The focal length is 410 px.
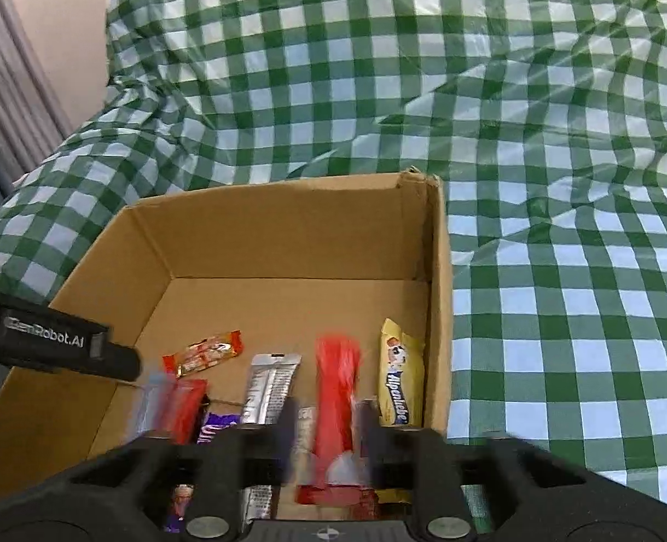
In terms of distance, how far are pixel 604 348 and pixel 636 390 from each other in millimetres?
46

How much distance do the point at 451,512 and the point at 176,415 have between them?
0.242m

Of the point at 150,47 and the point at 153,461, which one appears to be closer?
the point at 153,461

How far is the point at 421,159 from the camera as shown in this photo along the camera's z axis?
460 millimetres

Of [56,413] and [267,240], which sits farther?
[267,240]

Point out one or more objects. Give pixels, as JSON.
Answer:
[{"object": "box", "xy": [435, 297]}]

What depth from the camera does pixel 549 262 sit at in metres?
0.350

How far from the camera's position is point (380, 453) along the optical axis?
0.089 metres

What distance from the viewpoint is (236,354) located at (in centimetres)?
31.2

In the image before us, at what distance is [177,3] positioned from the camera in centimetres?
48.2

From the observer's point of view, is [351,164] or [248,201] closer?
[248,201]

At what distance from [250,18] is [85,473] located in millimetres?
578

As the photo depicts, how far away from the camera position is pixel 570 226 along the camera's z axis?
1.232ft

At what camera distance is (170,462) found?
0.246 feet

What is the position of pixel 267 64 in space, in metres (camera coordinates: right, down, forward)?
(-0.089, -0.288, 0.512)

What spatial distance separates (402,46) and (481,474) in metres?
0.512

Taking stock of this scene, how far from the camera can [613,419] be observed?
9.12 inches

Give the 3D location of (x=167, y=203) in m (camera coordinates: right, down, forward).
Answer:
(-0.144, -0.061, 0.335)
